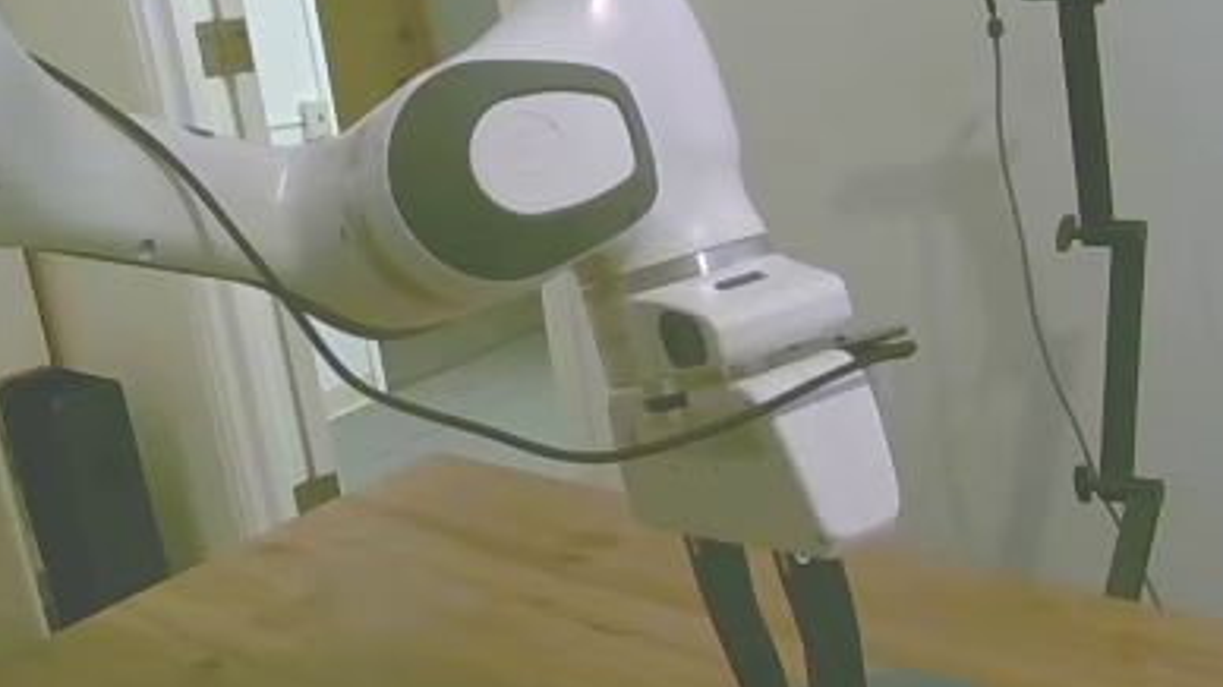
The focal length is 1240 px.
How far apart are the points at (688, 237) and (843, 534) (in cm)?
13.6
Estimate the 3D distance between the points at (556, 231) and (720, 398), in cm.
9.5
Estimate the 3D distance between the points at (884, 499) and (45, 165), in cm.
33.6
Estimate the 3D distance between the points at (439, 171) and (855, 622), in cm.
25.0
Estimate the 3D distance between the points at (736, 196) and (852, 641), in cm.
19.2
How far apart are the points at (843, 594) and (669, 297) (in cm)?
14.1
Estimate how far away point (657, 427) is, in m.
0.585
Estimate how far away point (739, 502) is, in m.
0.518
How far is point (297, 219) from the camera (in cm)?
54.1
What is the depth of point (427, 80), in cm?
46.5
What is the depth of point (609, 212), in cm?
48.0
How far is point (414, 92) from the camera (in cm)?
46.3
